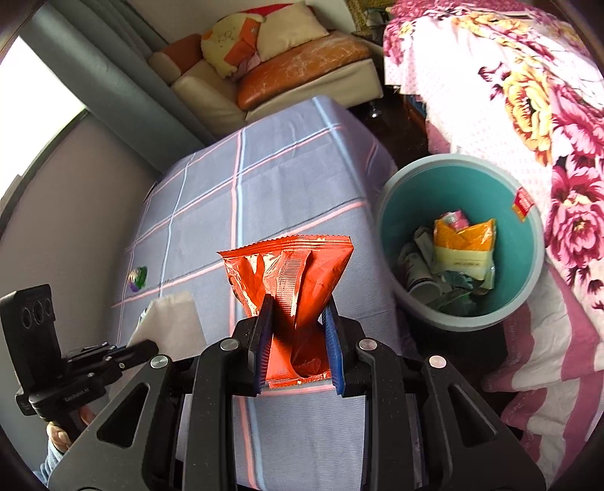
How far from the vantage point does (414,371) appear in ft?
0.216

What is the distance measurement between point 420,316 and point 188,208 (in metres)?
0.410

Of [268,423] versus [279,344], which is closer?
[279,344]

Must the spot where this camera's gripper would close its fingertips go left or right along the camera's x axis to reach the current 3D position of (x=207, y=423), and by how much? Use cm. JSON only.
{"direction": "left", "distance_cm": 2.3}

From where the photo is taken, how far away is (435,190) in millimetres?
310

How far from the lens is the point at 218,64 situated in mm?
920

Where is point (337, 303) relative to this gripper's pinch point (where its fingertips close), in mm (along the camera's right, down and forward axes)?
(34, 15, 67)

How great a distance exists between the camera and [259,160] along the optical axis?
1.173 feet

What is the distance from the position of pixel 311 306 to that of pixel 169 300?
0.150 meters

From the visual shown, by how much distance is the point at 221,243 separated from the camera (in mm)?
308

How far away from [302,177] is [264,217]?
71 millimetres

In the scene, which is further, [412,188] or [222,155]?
[222,155]

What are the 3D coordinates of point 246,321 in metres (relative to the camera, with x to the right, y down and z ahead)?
(-0.023, 0.034, 0.097)

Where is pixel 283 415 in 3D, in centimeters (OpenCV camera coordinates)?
(-1.3, 15.5, 16.8)

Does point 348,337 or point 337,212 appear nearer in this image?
point 348,337

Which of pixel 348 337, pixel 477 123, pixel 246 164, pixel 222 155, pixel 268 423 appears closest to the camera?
pixel 348 337

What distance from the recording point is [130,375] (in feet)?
0.475

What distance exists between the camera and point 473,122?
24.3 cm

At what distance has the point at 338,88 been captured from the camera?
83.6cm

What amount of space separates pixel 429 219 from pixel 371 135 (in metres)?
0.228

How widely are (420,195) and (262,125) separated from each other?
1.065 ft

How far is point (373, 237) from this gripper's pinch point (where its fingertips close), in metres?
0.117

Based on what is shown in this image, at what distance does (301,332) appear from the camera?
4.17 inches

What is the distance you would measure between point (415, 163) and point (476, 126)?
134mm

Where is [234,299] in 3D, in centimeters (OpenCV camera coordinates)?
(-7.2, 6.3, 25.1)

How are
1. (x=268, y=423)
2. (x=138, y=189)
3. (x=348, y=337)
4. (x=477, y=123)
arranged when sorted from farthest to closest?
(x=138, y=189) > (x=477, y=123) > (x=268, y=423) > (x=348, y=337)

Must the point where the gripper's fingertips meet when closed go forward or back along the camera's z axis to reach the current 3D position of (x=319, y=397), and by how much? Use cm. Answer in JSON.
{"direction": "forward", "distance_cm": 3.4}
